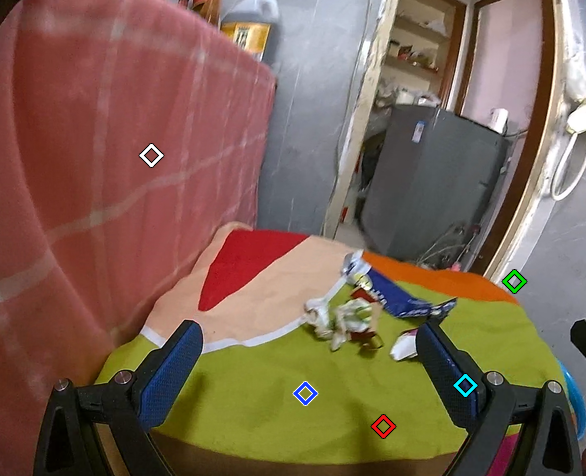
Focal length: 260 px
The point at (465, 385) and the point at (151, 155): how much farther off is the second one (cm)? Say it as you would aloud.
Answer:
Nine centimetres
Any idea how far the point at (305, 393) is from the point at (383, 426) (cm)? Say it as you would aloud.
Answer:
Six centimetres
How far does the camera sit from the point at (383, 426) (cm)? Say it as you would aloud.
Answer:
Thirteen centimetres
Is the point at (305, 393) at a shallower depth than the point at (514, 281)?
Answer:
Yes
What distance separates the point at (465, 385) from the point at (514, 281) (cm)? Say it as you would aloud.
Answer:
One hundred eleven centimetres
